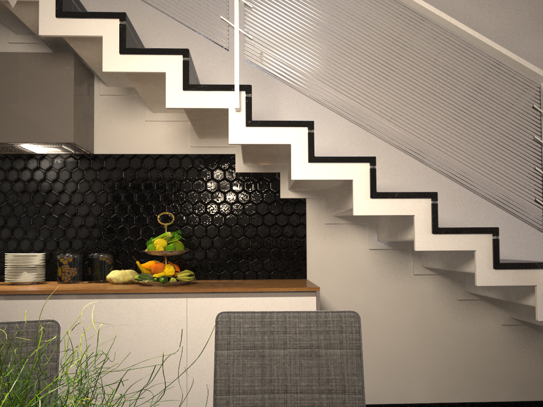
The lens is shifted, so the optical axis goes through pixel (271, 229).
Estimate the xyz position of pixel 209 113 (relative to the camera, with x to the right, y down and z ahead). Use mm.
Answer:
(-329, -613, 2476)

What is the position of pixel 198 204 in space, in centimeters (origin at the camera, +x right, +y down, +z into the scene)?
(-48, -16, 307)

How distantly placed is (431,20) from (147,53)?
80.0 inches

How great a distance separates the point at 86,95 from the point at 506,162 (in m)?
2.43

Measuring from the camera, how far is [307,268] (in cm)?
310

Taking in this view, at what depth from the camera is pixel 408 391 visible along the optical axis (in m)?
3.10

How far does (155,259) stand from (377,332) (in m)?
1.53

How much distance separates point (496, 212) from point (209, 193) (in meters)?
1.93

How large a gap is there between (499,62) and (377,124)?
66 centimetres

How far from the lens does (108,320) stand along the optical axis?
7.99 feet

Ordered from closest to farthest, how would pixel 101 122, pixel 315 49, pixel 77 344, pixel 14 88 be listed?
pixel 315 49, pixel 77 344, pixel 14 88, pixel 101 122

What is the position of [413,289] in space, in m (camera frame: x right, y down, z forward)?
(0.94, 0.40, 3.13)

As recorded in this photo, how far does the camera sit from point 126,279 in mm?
2739

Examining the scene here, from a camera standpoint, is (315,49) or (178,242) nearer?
(315,49)

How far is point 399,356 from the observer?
10.2 ft

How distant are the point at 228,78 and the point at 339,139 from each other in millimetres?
844

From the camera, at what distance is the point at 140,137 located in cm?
309

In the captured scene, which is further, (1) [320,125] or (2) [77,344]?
(1) [320,125]

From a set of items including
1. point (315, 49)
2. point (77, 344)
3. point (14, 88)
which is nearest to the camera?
point (315, 49)

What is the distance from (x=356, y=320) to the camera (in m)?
1.38

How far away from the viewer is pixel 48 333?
1244 mm

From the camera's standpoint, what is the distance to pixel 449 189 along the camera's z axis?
316 centimetres

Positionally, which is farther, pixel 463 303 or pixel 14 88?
pixel 463 303
